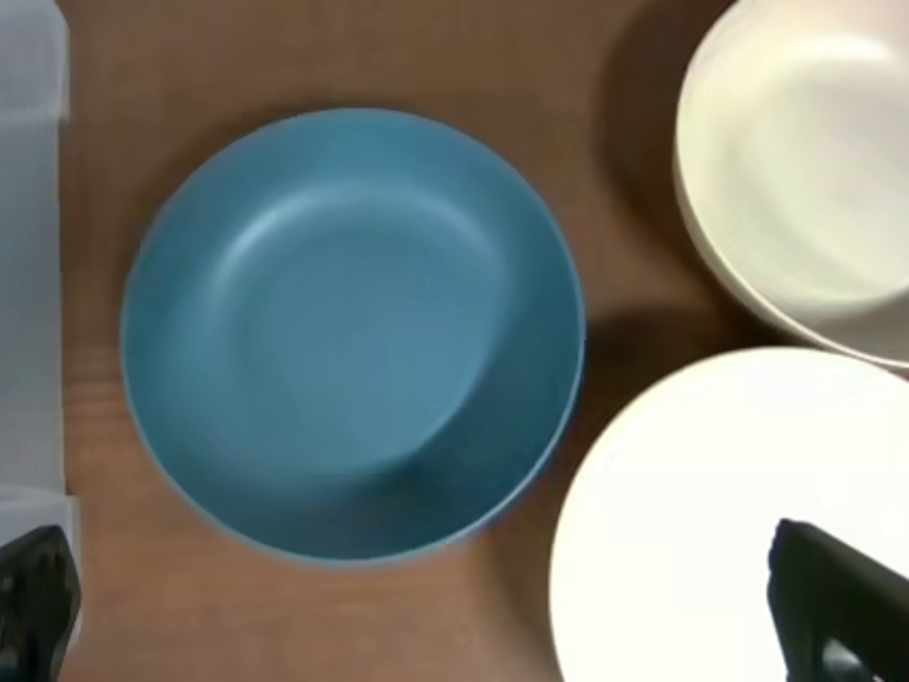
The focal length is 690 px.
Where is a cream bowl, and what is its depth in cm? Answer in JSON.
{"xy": [869, 145], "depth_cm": 36.7}
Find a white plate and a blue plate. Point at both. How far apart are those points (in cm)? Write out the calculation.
White plate: pixel (680, 523), depth ≈ 32.3 cm
Blue plate: pixel (351, 336), depth ≈ 35.0 cm
Gap in the image plane ≈ 17.9 cm
Depth gap = 35.0 − 32.3 = 2.7 cm
Distance = √(gap in the image plane² + depth gap²) = √(17.9² + 2.7²) = 18.1 cm
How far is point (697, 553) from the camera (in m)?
0.323
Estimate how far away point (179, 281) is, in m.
0.332
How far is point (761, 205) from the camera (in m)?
0.360
